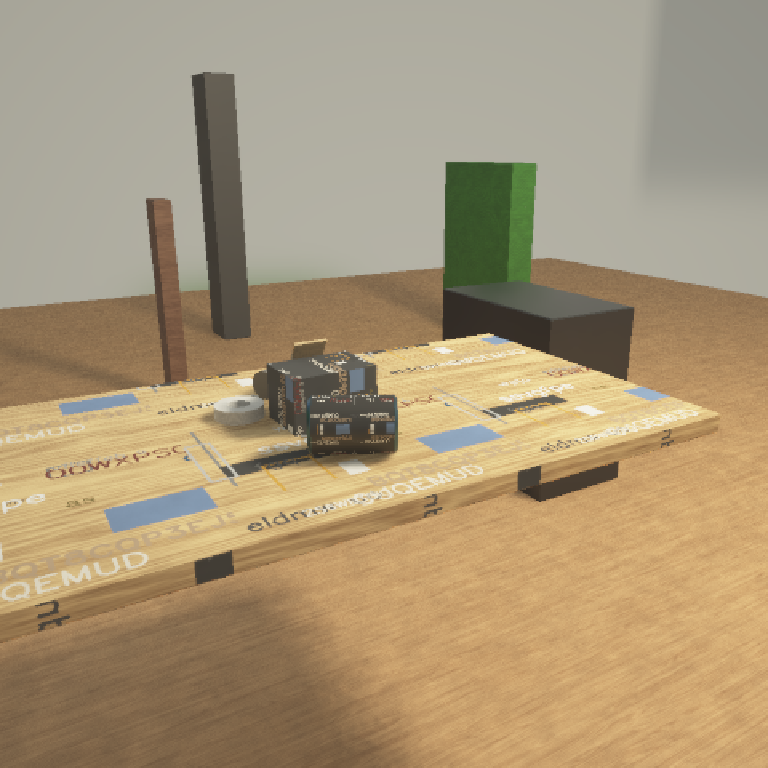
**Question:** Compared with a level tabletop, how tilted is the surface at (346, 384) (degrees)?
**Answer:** 90

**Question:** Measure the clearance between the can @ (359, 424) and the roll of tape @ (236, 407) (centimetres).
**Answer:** 12

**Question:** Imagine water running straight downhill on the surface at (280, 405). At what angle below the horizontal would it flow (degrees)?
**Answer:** 90

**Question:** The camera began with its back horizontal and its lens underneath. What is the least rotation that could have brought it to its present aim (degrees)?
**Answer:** 72

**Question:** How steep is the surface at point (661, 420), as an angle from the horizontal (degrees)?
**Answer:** 1

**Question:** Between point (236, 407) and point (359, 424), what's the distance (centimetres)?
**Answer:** 26

